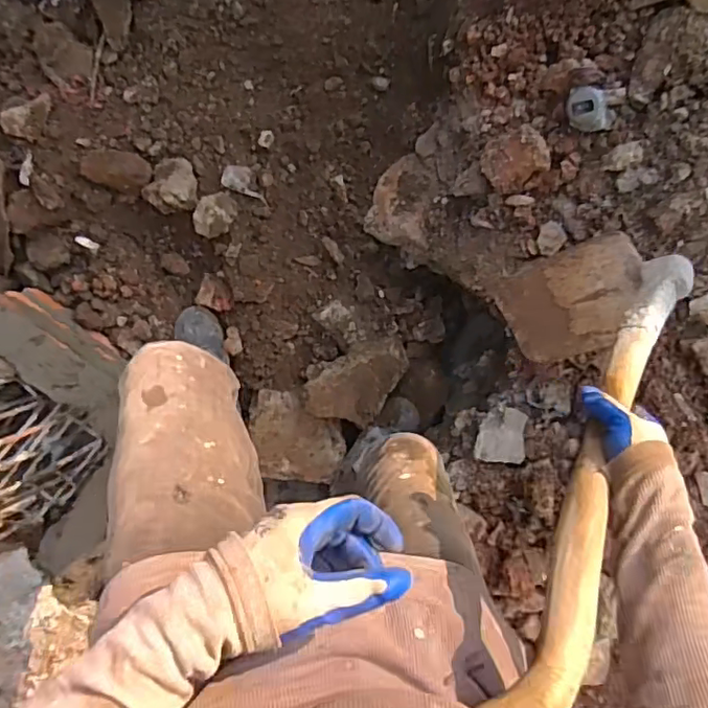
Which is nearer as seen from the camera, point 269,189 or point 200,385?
point 200,385

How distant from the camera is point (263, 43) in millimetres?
1113

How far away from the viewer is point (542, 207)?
973mm

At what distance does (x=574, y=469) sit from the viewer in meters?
0.545

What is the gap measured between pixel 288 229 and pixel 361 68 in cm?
32.5

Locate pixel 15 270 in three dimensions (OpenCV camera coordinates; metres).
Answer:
(-0.642, -0.161, 1.222)

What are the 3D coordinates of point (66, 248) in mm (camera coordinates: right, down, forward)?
(-537, -200, 1196)

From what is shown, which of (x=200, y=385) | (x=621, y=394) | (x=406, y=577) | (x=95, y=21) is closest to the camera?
(x=406, y=577)

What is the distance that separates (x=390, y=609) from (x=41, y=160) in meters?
0.993

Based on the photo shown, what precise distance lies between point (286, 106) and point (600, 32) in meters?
0.570

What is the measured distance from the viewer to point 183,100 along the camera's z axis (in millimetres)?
1128

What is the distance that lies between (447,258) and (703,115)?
465 millimetres

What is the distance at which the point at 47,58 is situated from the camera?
1.094m

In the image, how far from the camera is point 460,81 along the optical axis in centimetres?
96.6

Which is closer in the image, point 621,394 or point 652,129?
point 621,394

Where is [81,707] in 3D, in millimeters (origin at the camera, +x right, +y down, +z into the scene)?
(-151, 197, 357)

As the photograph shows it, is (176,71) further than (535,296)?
Yes

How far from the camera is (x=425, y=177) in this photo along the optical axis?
1.074 m

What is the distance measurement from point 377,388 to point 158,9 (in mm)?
763

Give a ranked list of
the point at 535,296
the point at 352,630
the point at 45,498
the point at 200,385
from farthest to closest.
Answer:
the point at 45,498 → the point at 535,296 → the point at 200,385 → the point at 352,630

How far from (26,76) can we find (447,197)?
75.7 cm

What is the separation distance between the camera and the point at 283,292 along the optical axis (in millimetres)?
1194

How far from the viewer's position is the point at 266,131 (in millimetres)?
1158
